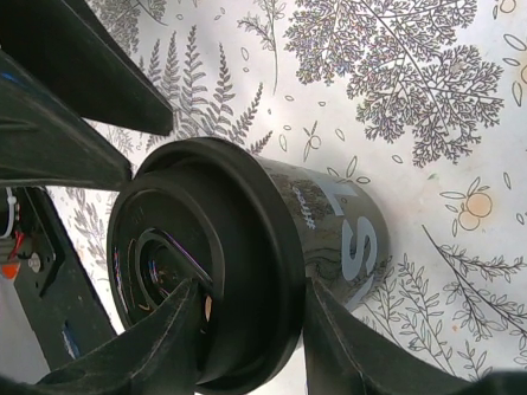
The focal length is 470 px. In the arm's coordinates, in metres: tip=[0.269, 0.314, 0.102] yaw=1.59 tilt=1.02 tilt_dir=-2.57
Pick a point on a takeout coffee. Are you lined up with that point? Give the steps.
Takeout coffee: at (344, 240)
Spot straight below the gripper: (364, 266)
Offset right in the image: about 0.007 m (as if seen from straight overhead; perspective puts the point's pixel left of the landing spot)
Offset up in the image: about 0.013 m
Image right, in the arm's axes = (cos(yaw), sin(yaw)) = (cos(1.59), sin(1.59)) = (-0.019, 1.000)
Image up, in the arm's axes = (-sin(yaw), cos(yaw)) = (-1.000, -0.019)
Move = offset right * image right + offset up * image up = 0.007 * (-0.019, 1.000) + 0.013 * (-1.000, -0.019) = (-0.013, 0.007) m
Goal = tip + move = (0.269, 0.314) + (-0.013, 0.007) = (0.256, 0.321) m
Length of the move = sqrt((-0.013)^2 + 0.007^2) = 0.015 m
Lined up (within 0.02 m)? 0.015 < 0.02, so yes
